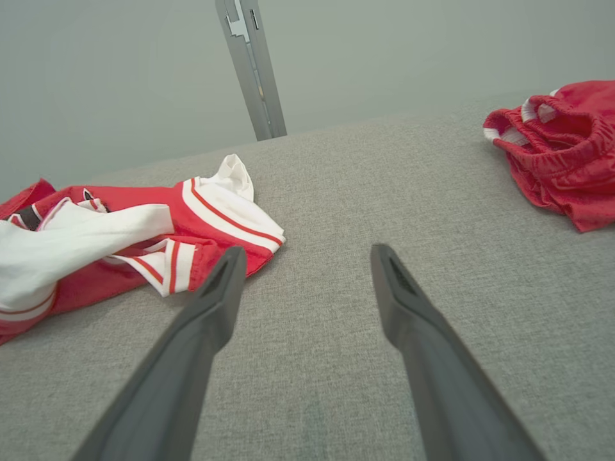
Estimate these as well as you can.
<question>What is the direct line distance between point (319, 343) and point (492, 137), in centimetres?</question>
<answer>~23.6 cm</answer>
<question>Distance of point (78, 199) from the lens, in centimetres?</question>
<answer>~29.0 cm</answer>
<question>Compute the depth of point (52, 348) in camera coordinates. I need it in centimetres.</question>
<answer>~20.2 cm</answer>
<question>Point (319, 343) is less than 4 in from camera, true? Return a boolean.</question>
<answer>false</answer>
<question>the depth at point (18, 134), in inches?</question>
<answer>~26.9 in</answer>
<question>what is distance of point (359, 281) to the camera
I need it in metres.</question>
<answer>~0.203 m</answer>
